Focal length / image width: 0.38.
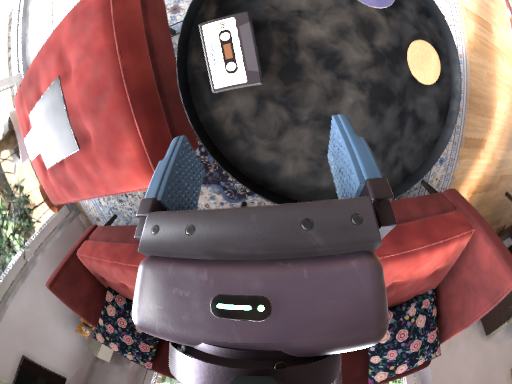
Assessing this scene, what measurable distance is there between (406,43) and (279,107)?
238 millimetres

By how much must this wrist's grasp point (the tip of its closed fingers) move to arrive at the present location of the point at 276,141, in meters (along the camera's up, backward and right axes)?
(0.043, -0.154, 0.028)

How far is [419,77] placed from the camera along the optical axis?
184 mm

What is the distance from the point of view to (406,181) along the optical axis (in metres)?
0.28

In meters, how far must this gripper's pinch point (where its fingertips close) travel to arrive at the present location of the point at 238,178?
0.17

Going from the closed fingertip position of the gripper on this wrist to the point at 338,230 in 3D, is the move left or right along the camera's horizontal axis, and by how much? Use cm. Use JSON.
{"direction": "right", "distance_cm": 2.5}

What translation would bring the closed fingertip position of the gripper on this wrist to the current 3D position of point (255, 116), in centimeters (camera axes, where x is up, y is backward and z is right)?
(7.7, -13.7, -0.3)

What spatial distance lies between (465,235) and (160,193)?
2.645ft

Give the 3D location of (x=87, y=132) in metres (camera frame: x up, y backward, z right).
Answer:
(0.140, -0.315, -0.395)

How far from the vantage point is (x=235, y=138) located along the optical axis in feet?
0.94

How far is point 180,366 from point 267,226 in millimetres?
56

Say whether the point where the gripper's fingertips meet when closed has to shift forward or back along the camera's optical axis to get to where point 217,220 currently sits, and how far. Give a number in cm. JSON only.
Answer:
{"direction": "back", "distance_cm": 5.7}

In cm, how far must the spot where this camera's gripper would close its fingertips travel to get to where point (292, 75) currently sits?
16.7

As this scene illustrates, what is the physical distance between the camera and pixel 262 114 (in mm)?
261

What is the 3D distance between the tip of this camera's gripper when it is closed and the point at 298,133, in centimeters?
16.5

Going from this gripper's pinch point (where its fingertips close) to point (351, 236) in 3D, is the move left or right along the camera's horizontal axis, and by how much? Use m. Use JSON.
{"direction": "right", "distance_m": 0.029}

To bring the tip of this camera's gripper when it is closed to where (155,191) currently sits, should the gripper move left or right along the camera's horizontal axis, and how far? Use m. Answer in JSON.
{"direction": "left", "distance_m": 0.057}

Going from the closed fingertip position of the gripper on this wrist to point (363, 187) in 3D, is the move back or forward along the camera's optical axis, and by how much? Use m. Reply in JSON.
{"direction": "back", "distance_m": 0.051}

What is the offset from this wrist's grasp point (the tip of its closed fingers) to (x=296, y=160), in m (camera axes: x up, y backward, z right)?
(0.017, -0.167, 0.061)

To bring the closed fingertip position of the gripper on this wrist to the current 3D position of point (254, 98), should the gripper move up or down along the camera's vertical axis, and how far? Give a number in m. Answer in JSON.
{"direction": "up", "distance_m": 0.099}
